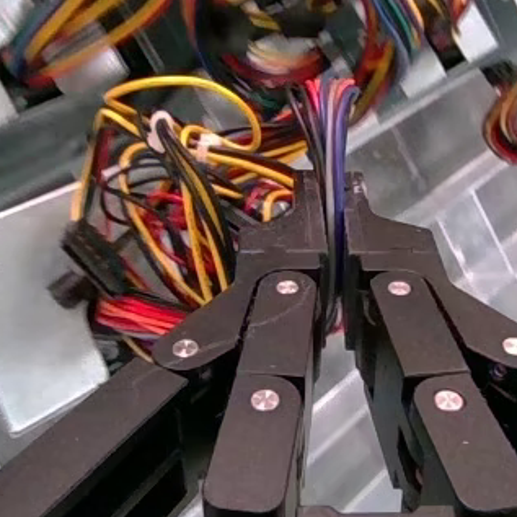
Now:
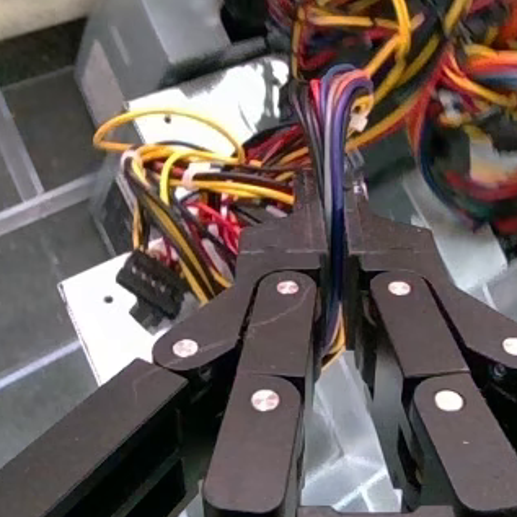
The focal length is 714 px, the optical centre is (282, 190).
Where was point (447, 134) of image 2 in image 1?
[225, 13]
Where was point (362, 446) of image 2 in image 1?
hidden
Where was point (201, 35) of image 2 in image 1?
out of view
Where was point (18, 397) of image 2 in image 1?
out of view
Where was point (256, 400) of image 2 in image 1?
on the gripper
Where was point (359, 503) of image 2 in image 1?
hidden
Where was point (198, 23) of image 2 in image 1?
out of view
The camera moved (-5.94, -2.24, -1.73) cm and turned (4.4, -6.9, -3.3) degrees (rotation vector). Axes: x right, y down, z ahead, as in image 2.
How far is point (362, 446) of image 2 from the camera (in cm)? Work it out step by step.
Same point in image 1: hidden, so can't triangulate
Depth ≈ 46.1 cm
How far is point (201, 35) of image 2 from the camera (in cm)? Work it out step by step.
Same point in image 1: out of view, so can't triangulate
Depth ≈ 31.6 cm
